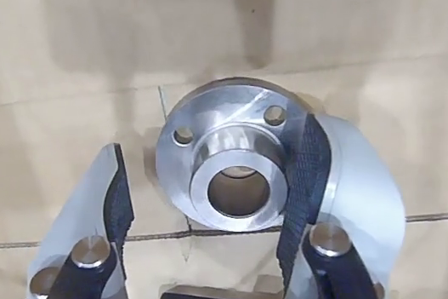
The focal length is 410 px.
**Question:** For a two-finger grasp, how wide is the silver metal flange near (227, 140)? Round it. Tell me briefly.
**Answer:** Best guess: 4 cm.

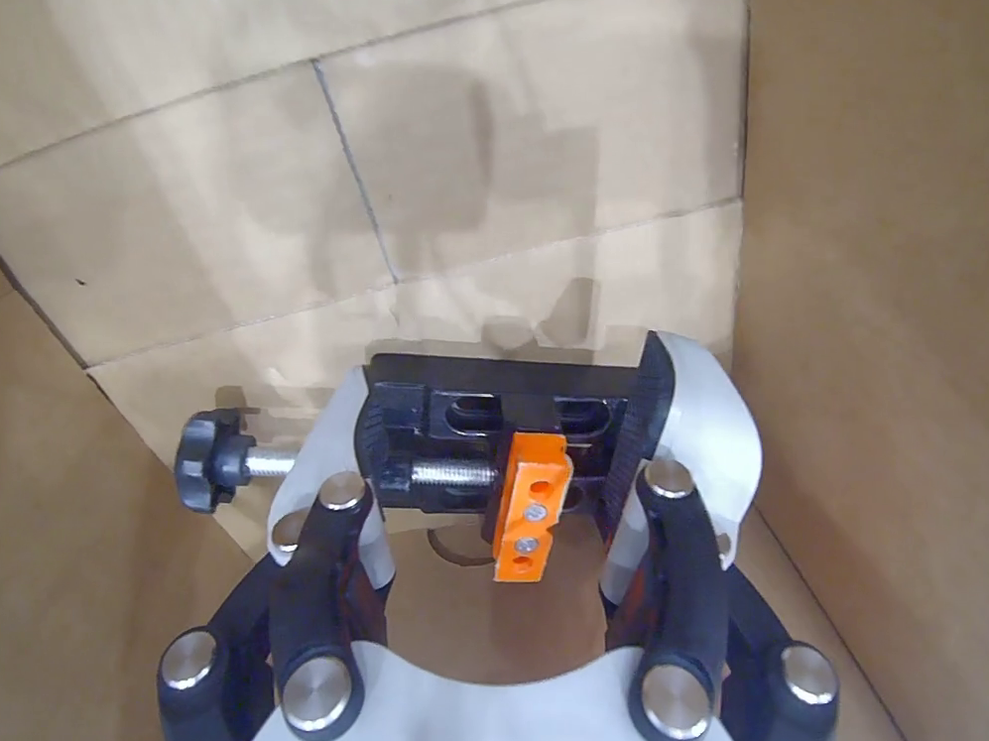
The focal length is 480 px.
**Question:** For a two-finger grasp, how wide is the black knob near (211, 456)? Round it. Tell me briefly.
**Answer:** Best guess: 2 cm.

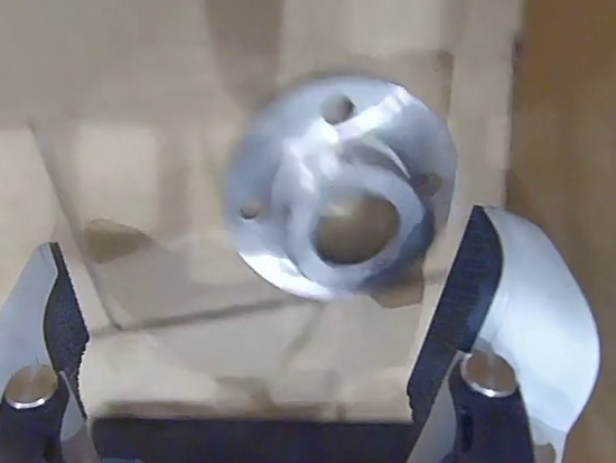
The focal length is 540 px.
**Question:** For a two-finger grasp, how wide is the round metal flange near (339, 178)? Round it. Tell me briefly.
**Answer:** Best guess: 5 cm.

